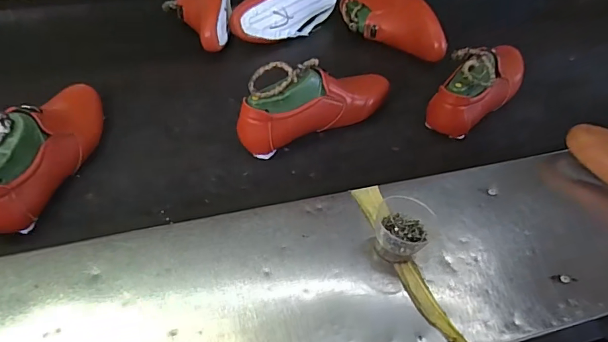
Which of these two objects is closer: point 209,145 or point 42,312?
point 42,312

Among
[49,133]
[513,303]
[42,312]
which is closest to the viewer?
[42,312]

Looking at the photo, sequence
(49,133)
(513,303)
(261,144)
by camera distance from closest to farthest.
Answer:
(513,303) < (49,133) < (261,144)

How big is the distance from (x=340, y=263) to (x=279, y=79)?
0.914ft

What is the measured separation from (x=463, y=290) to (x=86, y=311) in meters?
0.38

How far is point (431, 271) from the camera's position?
0.50 m

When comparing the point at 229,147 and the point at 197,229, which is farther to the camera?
the point at 229,147

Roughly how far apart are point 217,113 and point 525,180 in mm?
448

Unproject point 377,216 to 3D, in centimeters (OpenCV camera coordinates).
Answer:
(8.4, 5.3, 53.2)

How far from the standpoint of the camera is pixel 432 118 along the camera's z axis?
0.74 meters

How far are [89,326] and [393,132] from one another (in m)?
0.50

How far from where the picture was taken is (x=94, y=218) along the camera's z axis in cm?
53.2

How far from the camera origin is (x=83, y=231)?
0.51 metres

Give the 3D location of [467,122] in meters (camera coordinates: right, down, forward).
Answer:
(0.248, -0.074, 0.720)

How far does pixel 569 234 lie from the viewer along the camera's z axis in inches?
22.03

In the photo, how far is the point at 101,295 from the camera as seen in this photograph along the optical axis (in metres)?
0.43

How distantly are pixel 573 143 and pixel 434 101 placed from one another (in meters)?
0.19

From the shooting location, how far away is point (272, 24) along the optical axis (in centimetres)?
86.7

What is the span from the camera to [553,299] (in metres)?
0.50

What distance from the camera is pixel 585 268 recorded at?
1.711ft

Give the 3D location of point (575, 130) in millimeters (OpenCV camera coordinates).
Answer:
(360, -54, 639)

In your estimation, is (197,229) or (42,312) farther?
(197,229)

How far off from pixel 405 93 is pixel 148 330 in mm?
550
